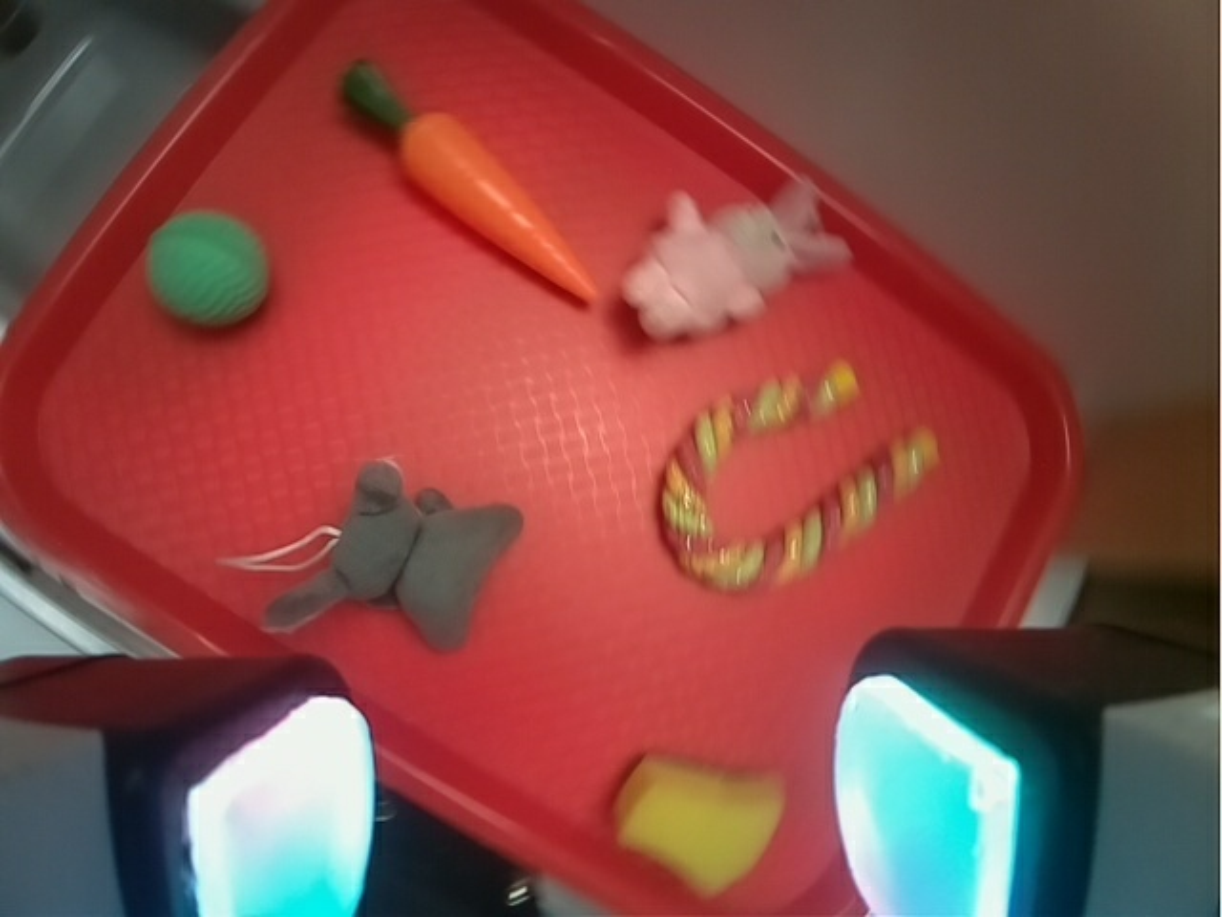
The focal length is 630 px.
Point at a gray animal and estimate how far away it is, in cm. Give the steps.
Location: (422, 554)
Edge pixels: (336, 541), (472, 609)
Size in the image = sqrt((472 - 336)^2 + (609 - 541)^2) = 152 px
Real size: about 5.2 cm
Depth = focal length * real size / size in the image = 630 * 5.2 / 152 = 21.6 cm
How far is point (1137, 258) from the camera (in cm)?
30.5
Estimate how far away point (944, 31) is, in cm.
29.6
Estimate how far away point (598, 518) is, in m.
0.258
